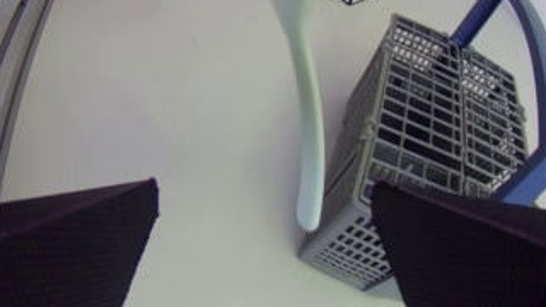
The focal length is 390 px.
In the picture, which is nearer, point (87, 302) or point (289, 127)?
point (87, 302)

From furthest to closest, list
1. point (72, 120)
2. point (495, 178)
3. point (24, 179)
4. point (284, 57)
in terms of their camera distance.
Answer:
point (284, 57), point (72, 120), point (24, 179), point (495, 178)

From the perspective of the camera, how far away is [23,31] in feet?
1.04

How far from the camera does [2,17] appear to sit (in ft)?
1.04

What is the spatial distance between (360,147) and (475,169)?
0.291ft

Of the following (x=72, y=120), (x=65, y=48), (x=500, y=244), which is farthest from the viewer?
(x=65, y=48)

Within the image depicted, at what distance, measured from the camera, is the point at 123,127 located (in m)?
0.34

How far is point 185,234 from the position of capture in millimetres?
303

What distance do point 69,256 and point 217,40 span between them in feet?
1.31

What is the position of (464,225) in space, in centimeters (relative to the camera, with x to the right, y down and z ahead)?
(3.4, 1.4, 6.4)

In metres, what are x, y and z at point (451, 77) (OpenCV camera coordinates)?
(0.153, -0.061, 0.303)

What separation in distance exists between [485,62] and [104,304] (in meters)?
0.37

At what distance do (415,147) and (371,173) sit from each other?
44mm

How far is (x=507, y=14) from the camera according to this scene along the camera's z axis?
71.6 centimetres

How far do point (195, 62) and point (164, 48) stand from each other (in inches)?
1.54

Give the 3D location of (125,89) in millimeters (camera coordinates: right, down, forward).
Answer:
(-147, -60, 362)

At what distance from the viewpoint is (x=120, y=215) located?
8.8 cm

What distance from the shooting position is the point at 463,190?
24.0 cm

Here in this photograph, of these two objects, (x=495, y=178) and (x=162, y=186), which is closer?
(x=495, y=178)

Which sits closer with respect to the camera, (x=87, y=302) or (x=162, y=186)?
(x=87, y=302)

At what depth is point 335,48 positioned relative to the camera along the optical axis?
0.48 metres

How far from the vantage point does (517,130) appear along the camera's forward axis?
28.9cm
